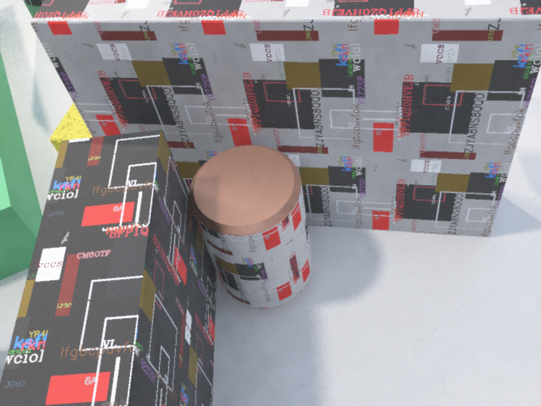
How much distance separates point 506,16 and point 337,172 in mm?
161

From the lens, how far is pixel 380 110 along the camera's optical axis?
371 mm

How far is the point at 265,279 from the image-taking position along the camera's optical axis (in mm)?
410

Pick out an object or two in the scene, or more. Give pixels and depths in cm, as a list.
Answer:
- can (254, 224): 36.4 cm

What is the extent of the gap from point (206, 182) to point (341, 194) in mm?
113

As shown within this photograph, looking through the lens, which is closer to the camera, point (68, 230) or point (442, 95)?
point (68, 230)

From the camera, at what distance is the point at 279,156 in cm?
39.3

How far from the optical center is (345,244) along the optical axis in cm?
47.5

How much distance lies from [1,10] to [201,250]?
0.511m

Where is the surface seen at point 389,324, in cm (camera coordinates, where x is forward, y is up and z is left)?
(43.0, -8.8, -8.6)

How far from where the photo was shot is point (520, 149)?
0.508 meters

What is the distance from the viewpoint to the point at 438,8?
316 mm

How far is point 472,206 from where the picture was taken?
43.3 centimetres

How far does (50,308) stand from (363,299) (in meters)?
0.237

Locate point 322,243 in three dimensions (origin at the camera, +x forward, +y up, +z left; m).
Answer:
(0.478, -0.032, -0.042)

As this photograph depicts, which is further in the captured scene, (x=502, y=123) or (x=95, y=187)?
(x=502, y=123)

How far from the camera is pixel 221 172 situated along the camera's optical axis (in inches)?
15.41

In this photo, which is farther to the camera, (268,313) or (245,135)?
(268,313)
